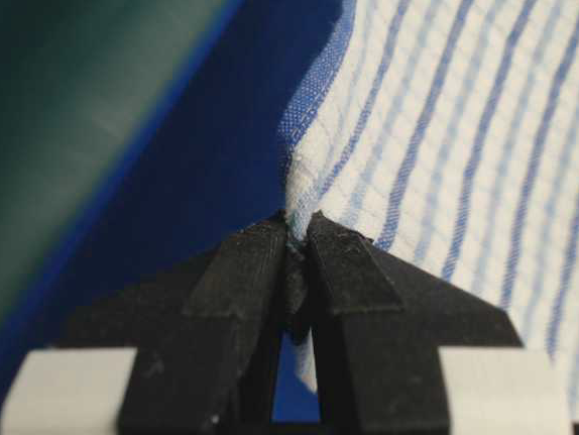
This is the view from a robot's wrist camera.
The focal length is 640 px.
viewer distance to the point at (x=124, y=264): 9.8 in
the point at (x=225, y=217) camera depth: 10.0 in
the point at (x=47, y=209) distance to camera: 9.9 in
